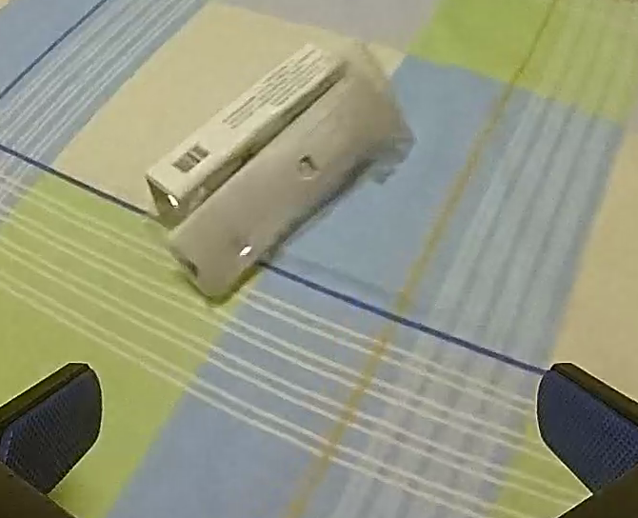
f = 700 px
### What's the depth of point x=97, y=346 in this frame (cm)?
32.9

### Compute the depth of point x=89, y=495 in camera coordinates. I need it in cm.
28.8

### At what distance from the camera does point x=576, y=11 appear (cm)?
45.9

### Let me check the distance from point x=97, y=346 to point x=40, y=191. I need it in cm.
10.7

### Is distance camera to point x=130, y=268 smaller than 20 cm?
no

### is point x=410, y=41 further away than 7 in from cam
yes

